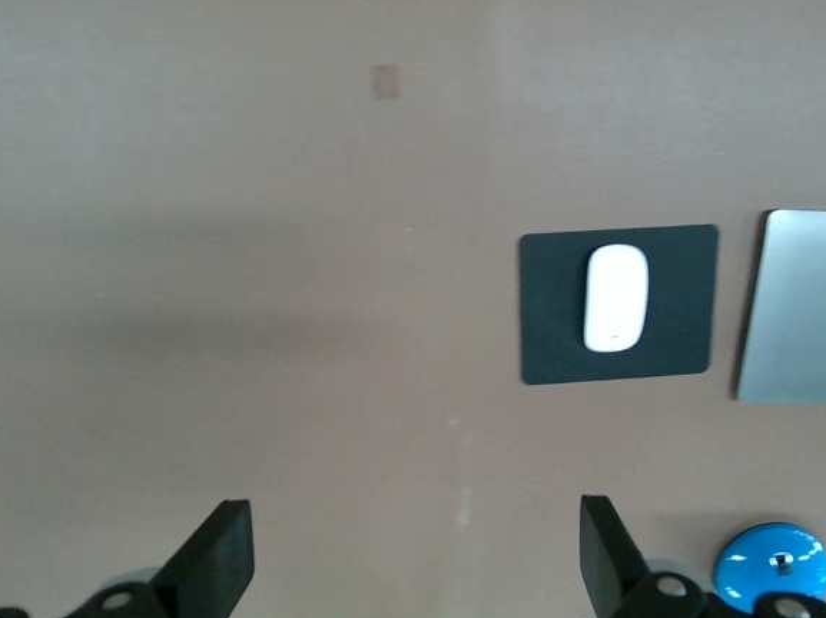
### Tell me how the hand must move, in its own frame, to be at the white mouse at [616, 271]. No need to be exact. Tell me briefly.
It's 7 inches right, 2 inches up and 16 inches forward.

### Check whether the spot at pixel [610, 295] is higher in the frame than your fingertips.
Yes.

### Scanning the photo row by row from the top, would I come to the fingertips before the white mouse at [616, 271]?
No.

